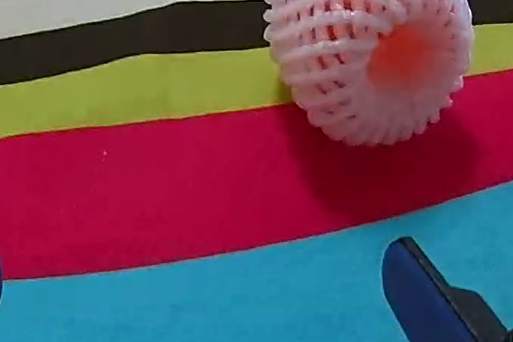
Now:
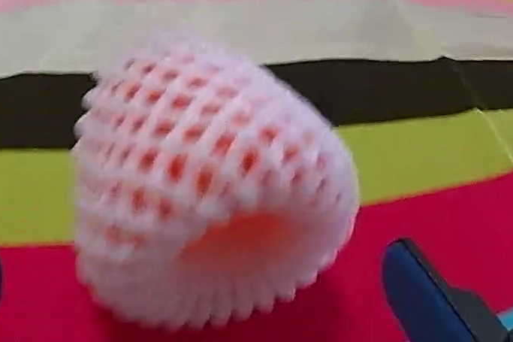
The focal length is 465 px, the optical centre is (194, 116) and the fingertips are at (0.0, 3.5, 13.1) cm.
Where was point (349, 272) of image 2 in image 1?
[469, 117]
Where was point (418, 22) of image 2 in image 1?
out of view
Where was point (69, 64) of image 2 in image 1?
out of view
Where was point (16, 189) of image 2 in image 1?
[195, 77]
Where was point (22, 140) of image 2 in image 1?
[189, 47]
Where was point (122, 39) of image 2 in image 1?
out of view
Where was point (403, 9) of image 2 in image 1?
out of view
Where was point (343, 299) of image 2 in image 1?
[471, 134]
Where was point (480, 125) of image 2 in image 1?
out of view
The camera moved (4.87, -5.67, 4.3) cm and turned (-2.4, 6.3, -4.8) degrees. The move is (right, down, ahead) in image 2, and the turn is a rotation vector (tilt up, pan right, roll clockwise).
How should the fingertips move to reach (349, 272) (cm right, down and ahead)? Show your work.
In image 1: (469, 117)
Lens distortion: noticeable, but triangulation still works here
With the camera's turn undone = (469, 117) rotated by (2.4, -6.3, 4.8) degrees = (404, 118)
Shift in y = 118 - 272 = -154 px
Pixels from centre = 118 - 116 = 2 px
Depth = (focal length × move down - pixels from centre × move ahead) / shift = (465 × (-5.67) - 2 × 4.3) / (-154) = (-2636.55 - 8.6) / (-154) = -2645.15 / (-154) = 17.2 cm
Right of the camera ≈ 6.3 cm
Down from the camera ≈ 6.3 cm
From the fingertips = (right, down, depth) - fingertips = (6.3, 6.3, 17.2) - (0.0, 3.5, 13.1) = (6.3, 2.8, 4.1) cm
Would closing now pinch that exact spot? no
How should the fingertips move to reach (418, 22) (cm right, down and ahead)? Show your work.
In image 1: out of view, so can't triangulate
Depth by eye ≈ 28.8 cm
Right of the camera ≈ 15.4 cm
Down from the camera ≈ -6.5 cm
From the fingertips = (right, down, depth) - fingertips = (15.4, -6.5, 28.8) - (0.0, 3.5, 13.1) = (15.4, -10.0, 15.7) cm
Would closing now pinch that exact spot? no
